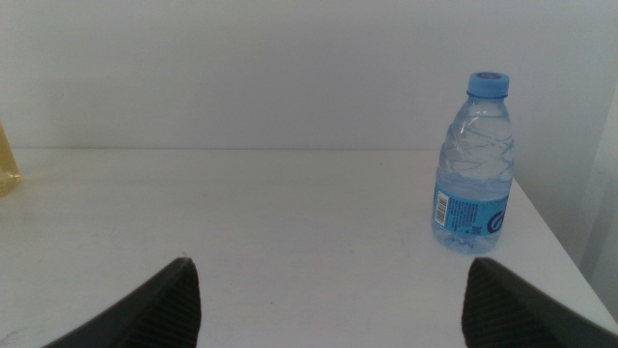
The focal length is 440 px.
(1) Estimate how much forward motion is left before the fingertips draw level with the blue cap.
1. 25.8 inches
2. 10.0 inches
3. 16.1 inches
4. 41.5 inches
Solution: 2. 10.0 inches
(2) how much sideways and how much vertical for the gripper to target the blue cap
1. right: 5.3 inches, then up: 0.6 inches
2. left: 5.3 inches, then up: 0.6 inches
Solution: 1. right: 5.3 inches, then up: 0.6 inches
